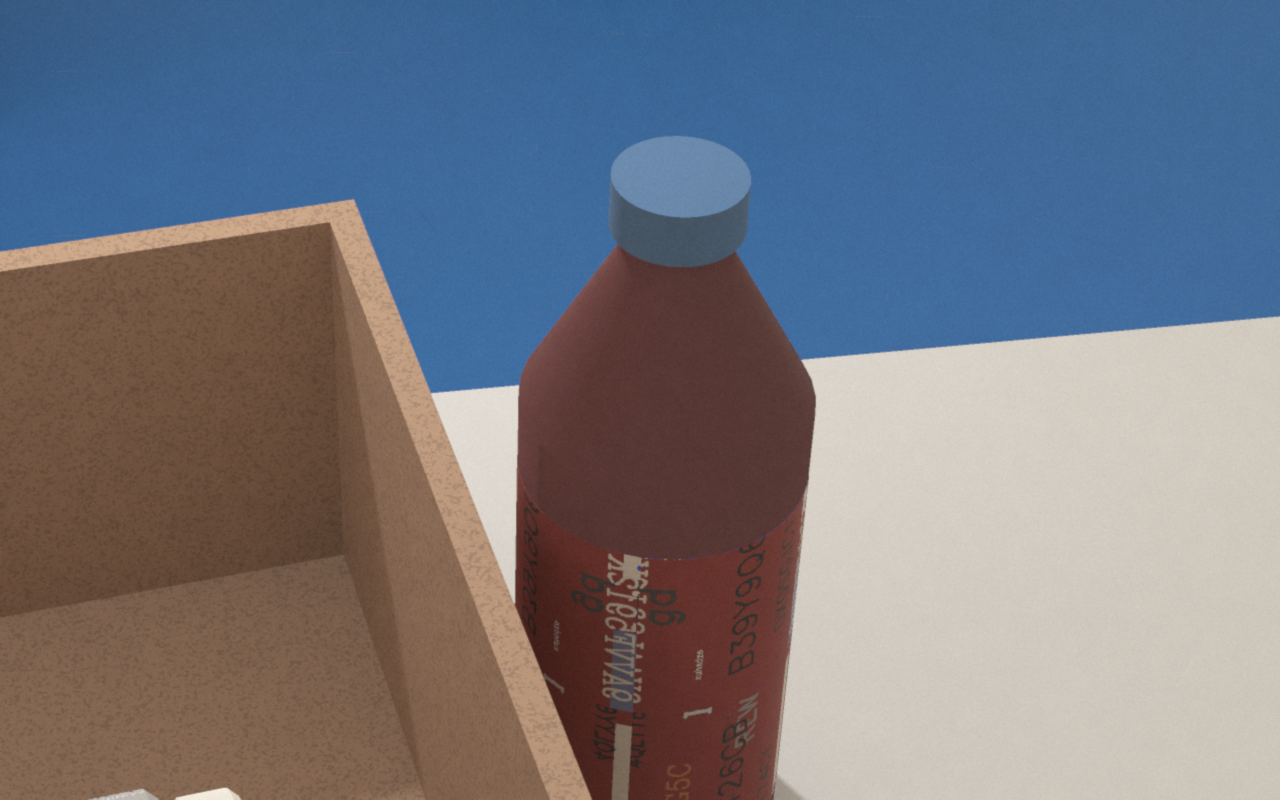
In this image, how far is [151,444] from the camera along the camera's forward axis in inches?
28.04

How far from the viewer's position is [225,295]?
0.69 metres

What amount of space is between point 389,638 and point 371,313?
9.7 centimetres

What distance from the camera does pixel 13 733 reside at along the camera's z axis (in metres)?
0.70

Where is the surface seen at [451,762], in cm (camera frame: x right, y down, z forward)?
(-4.5, 8.7, 64.3)

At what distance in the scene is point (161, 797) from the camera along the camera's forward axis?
68.7cm

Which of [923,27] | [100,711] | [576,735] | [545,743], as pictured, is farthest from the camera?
[923,27]

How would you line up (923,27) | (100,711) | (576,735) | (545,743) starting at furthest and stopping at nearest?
(923,27) → (100,711) → (576,735) → (545,743)

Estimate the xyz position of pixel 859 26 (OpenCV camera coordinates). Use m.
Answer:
(0.180, -0.307, 2.191)

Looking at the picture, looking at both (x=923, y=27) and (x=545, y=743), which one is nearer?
(x=545, y=743)

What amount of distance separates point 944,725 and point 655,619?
0.476ft

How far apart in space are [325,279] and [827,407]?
0.19 metres

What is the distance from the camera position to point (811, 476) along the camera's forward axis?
798 mm

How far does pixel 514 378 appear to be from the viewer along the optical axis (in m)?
1.82

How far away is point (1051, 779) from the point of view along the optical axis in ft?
2.32

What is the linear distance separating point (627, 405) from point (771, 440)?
1.34 inches

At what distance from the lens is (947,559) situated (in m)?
0.77

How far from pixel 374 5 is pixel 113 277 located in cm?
154.2

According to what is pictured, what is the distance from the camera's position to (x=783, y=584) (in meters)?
0.62

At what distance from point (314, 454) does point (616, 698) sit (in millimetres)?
147

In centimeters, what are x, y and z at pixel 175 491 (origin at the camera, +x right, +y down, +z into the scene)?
(-12.6, 2.5, 72.5)

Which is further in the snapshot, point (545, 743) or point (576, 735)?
point (576, 735)
